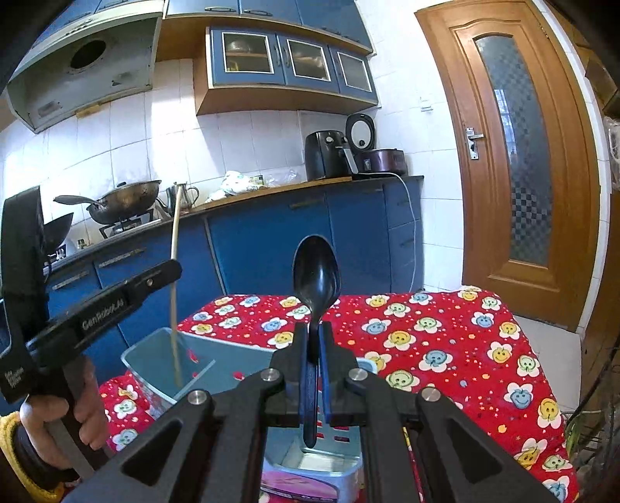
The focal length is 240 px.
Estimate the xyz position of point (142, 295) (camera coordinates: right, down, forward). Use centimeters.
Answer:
(-10.7, 1.7, 12.3)

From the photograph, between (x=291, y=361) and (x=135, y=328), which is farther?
(x=135, y=328)

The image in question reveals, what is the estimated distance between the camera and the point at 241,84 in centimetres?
77.2

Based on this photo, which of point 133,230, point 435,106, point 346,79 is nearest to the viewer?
point 133,230

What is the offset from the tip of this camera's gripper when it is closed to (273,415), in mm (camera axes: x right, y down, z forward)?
(-13, 9, -66)

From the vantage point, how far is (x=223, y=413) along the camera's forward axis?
0.202 ft

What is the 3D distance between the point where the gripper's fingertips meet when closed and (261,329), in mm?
251

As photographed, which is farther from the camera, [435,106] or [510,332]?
[435,106]

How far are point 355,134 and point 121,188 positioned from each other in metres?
1.31

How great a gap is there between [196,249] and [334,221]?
1.793 feet

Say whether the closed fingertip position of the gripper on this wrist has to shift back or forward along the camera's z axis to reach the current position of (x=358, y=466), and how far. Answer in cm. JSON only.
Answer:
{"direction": "back", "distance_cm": 4.0}

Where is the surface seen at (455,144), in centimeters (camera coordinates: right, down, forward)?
(80.6, -69.5, 101.1)

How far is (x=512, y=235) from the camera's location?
2.994 ft

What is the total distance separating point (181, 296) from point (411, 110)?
1.54 meters

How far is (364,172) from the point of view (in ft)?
4.17

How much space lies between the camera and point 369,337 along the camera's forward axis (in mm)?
297

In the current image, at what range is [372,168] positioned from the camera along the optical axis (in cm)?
125.7

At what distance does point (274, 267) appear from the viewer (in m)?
0.82

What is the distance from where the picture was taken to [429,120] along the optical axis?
1.07 metres

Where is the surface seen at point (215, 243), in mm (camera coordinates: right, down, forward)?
(-292, -77, 682)

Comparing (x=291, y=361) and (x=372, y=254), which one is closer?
(x=291, y=361)

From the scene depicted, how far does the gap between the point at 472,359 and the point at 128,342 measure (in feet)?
2.73

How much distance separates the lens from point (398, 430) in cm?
4.9

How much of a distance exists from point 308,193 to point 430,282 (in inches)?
43.23

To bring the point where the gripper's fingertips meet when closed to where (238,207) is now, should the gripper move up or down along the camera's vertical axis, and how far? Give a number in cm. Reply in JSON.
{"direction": "up", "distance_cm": 22.8}

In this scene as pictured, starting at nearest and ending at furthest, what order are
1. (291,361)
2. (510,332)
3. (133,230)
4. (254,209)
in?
1. (291,361)
2. (510,332)
3. (133,230)
4. (254,209)

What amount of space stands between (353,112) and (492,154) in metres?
0.99
